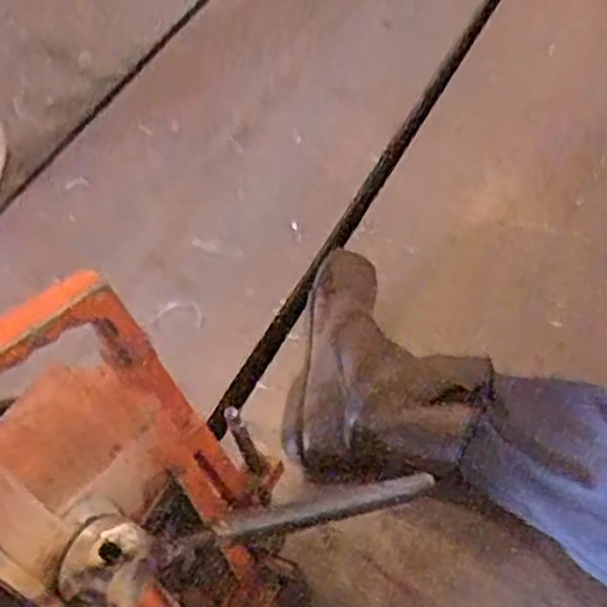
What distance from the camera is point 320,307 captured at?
877 mm

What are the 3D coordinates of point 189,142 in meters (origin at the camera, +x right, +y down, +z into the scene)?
(-0.164, -0.232, 1.309)

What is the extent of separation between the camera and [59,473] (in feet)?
1.509

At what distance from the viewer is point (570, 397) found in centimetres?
66.0

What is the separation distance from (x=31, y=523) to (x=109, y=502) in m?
0.066

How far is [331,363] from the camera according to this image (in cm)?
86.1

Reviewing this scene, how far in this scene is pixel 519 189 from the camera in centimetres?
118.6

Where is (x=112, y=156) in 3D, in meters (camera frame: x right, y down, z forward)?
(-0.274, -0.203, 1.289)

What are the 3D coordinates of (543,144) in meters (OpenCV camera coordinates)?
(0.353, -0.223, 1.146)

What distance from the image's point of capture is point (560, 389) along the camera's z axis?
67.1 cm

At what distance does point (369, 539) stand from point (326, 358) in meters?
0.206

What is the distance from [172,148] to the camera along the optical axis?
1310 millimetres

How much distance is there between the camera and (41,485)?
455 mm

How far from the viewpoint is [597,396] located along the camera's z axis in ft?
2.130
